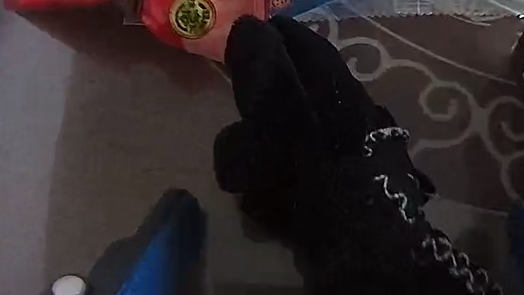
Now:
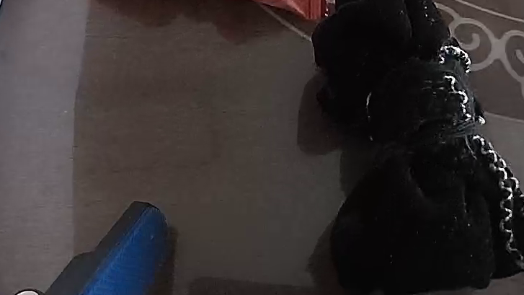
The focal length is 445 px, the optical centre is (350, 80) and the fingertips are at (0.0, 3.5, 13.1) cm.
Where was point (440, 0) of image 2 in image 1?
[419, 57]
